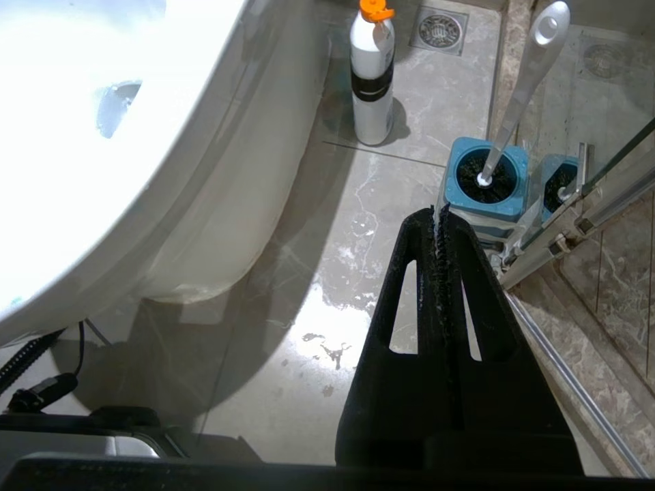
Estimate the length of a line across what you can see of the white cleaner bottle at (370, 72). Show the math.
Actual size: about 5.9 cm
Edges: (351, 72), (394, 72)
Size in the image = 394 - 351 = 43 px
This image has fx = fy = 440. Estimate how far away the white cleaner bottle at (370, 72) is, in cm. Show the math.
Depth = focal length * actual size / size in the image = 440 * 5.9 / 43 = 60.4 cm
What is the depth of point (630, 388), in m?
0.634
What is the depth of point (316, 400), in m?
0.639
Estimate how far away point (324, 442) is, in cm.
62.0
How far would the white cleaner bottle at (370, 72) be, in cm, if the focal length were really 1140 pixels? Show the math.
Depth = focal length * actual size / size in the image = 1140 * 5.9 / 43 = 156.4 cm
